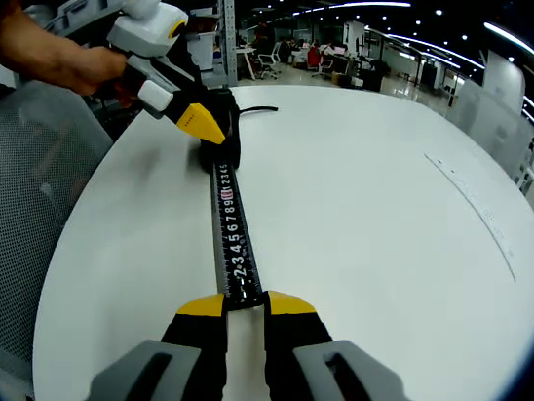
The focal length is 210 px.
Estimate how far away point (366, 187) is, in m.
0.21
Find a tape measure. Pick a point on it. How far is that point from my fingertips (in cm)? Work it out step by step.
Where the fingertips would meet: at (254, 291), depth ≈ 12.5 cm
Tape measure: at (237, 267), depth ≈ 12.8 cm
Ahead = object depth − fingertip depth = 12.8 − 12.5 = 0.3 cm
Right of the fingertips ≈ -1.1 cm
Down from the fingertips ≈ -1.6 cm
Total distance = √(ahead² + right² + down²) = √(0.3² + (-1.1)² + (-1.6)²) = 2.0 cm
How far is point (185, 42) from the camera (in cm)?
90.2
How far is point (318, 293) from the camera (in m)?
0.13
